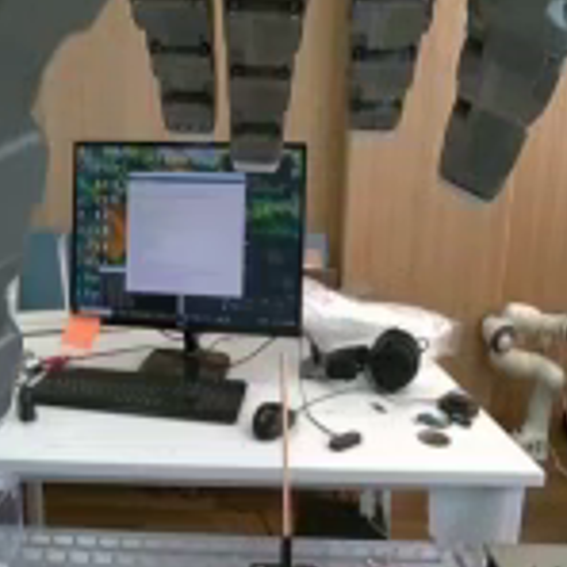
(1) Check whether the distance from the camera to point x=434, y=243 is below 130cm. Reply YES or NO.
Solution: NO
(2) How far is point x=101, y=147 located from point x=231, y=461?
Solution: Roughly 668mm in a straight line.
